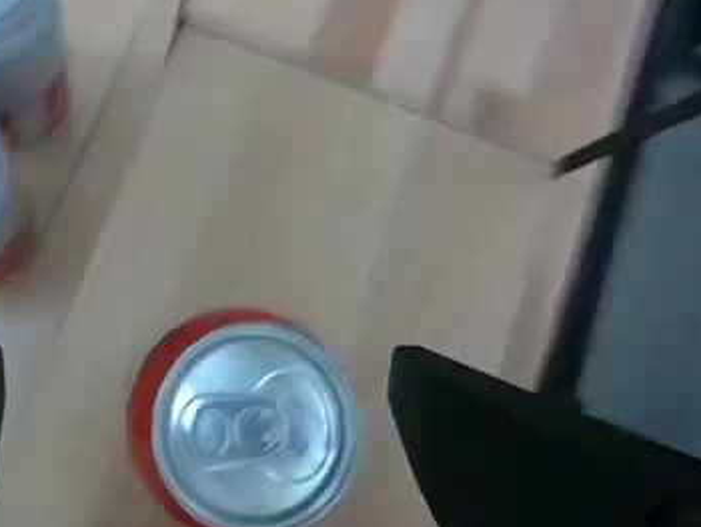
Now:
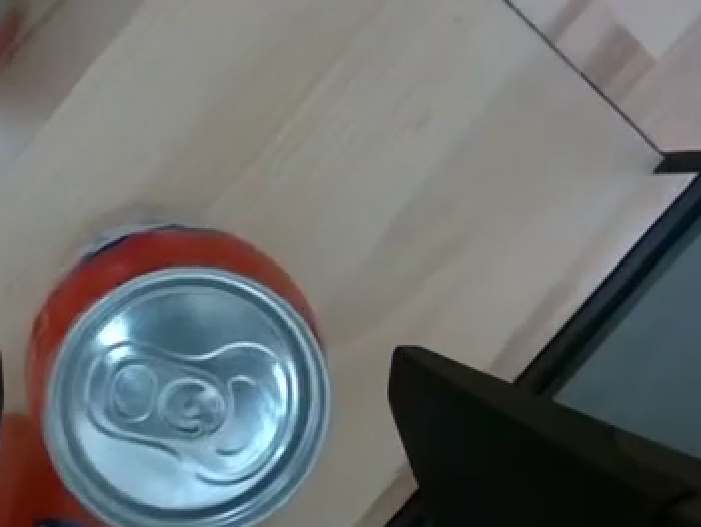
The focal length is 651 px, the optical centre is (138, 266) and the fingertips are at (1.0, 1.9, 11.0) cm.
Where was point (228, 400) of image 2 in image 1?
[281, 416]
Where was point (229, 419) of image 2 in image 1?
[287, 430]
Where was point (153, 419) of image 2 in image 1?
[233, 445]
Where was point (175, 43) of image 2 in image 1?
[157, 204]
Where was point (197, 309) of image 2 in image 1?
[237, 358]
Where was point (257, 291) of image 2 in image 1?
[275, 334]
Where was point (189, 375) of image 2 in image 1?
[248, 406]
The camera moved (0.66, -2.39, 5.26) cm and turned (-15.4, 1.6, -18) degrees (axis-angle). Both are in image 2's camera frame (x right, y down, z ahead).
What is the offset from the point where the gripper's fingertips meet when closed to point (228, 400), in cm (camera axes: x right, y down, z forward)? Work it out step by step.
Match in image 1: (281, 416)
Lens distortion: small
Corrected for the turn = (281, 416) rotated by (15.4, -1.6, 18) degrees = (233, 273)
Parallax in y = 273 - 400 = -127 px
Pixels from centre = 273 - 266 = 7 px
Depth = (focal length * move down - pixels from centre * move ahead) / parallax = (651 * (-2.39) - 7 * 5.26) / (-127) = (-1555.89 - 36.82) / (-127) = -1592.71 / (-127) = 12.5 cm
Right of the camera = (x - centre x) * depth / focal length = (228 - 138) * 12.5 / 651 = 1.7 cm
Down from the camera = (y - centre y) * depth / focal length = (400 - 266) * 12.5 / 651 = 2.6 cm
From the fingertips = (right, down, depth) - fingertips = (1.7, 2.6, 12.5) - (1.0, 1.9, 11.0) = (0.7, 0.7, 1.5) cm
Between the fingers? maybe
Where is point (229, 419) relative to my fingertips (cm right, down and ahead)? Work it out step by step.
Match in image 1: (287, 430)
Lens distortion: small
Corrected for the turn = (287, 430) rotated by (15.4, -1.6, 18) degrees = (234, 287)
Parallax in y = 287 - 419 = -132 px
Pixels from centre = 287 - 266 = 21 px
Depth = (focal length * move down - pixels from centre * move ahead) / parallax = (651 * (-2.39) - 21 * 5.26) / (-132) = (-1555.89 - 110.46) / (-132) = -1666.35 / (-132) = 12.6 cm
Right of the camera = (x - centre x) * depth / focal length = (229 - 138) * 12.6 / 651 = 1.8 cm
Down from the camera = (y - centre y) * depth / focal length = (419 - 266) * 12.6 / 651 = 3.0 cm
From the fingertips = (right, down, depth) - fingertips = (1.8, 3.0, 12.6) - (1.0, 1.9, 11.0) = (0.8, 1.1, 1.6) cm
Between the fingers? maybe
